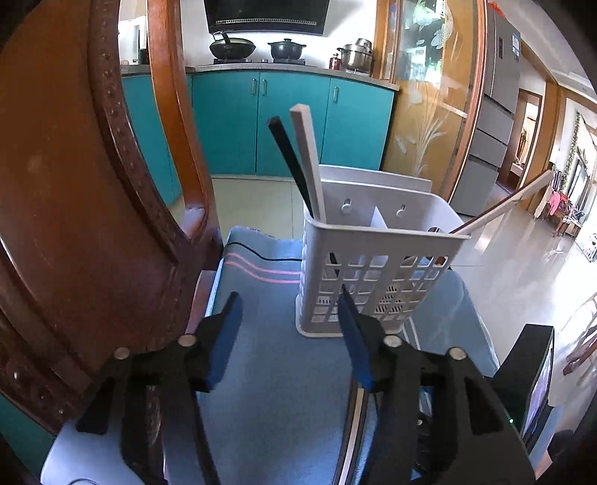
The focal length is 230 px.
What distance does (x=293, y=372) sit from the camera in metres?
0.213

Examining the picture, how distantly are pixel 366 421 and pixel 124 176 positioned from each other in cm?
30.0

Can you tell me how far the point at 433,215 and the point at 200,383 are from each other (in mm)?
227

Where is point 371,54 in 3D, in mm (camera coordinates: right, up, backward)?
(645, 1458, -1248)

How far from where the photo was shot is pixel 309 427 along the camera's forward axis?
16.5 centimetres

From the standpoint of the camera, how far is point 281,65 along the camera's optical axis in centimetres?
104.6

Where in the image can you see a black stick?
(287,157)

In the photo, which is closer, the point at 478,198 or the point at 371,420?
the point at 371,420

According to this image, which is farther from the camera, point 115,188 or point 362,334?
point 115,188

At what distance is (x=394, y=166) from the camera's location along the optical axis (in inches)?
50.27

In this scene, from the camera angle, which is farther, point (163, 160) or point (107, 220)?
point (163, 160)

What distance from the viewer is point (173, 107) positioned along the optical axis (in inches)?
7.36

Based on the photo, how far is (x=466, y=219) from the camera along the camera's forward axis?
148.9 cm

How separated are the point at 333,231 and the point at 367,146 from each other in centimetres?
146.7

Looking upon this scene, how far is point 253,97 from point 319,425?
1477mm

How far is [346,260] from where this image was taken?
16.3 centimetres

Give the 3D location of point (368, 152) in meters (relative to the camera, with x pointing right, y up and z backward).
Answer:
(0.540, 0.606, -1.400)

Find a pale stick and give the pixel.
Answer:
(308, 149)

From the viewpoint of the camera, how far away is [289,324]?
25.8cm
